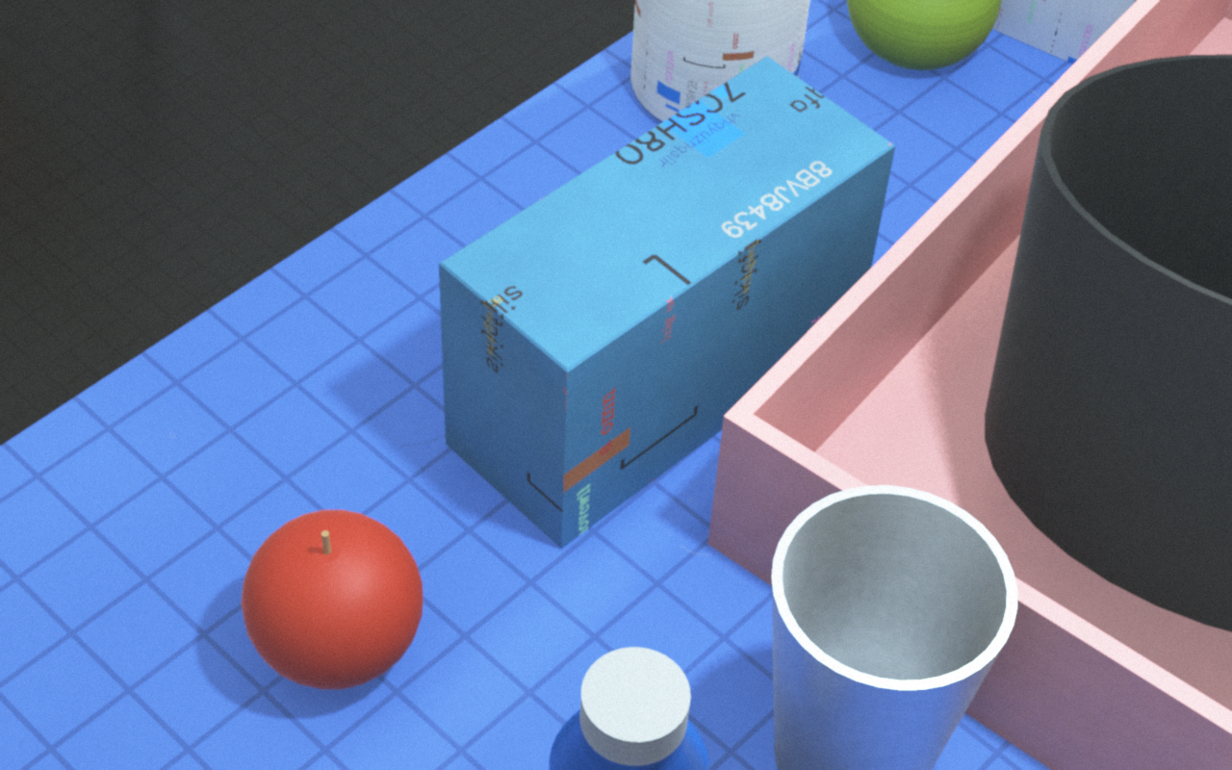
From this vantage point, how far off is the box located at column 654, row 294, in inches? about 27.4 in
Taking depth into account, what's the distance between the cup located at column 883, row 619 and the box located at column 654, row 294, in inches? about 5.2 in
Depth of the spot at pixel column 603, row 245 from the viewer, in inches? about 27.9 in
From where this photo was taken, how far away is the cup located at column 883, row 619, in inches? about 26.9 in
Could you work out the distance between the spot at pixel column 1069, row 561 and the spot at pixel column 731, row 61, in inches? about 10.0 in
